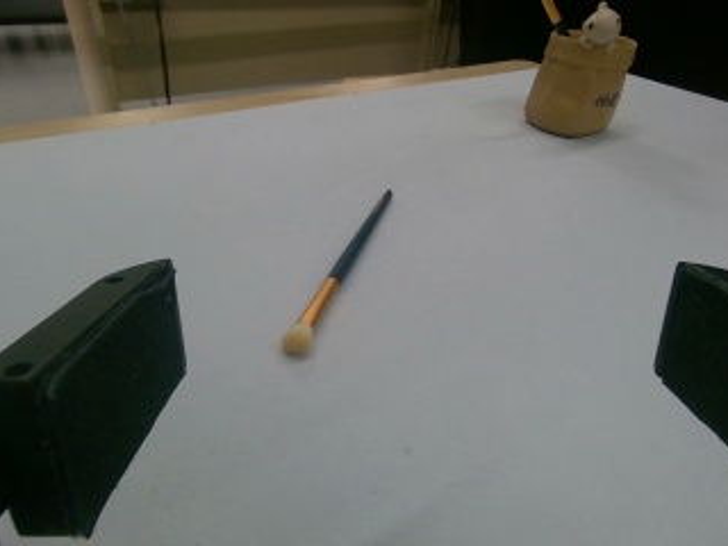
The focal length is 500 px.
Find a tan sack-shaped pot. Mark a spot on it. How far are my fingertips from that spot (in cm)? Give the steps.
Where the fingertips would meet: at (410, 305), depth ≈ 11.4 cm
Tan sack-shaped pot: at (581, 78), depth ≈ 41.3 cm
Forward = object depth - fingertip depth = 41.3 - 11.4 = 29.9 cm
Right of the fingertips ≈ 17.0 cm
Down from the fingertips ≈ -17.1 cm
Total distance = √(forward² + right² + down²) = √(29.9² + 17.0² + (-17.1)²) = 38.4 cm
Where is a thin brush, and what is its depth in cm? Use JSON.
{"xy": [337, 269], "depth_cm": 24.3}
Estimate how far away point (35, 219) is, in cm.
27.3
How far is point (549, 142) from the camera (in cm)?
43.1
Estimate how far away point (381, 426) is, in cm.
18.0
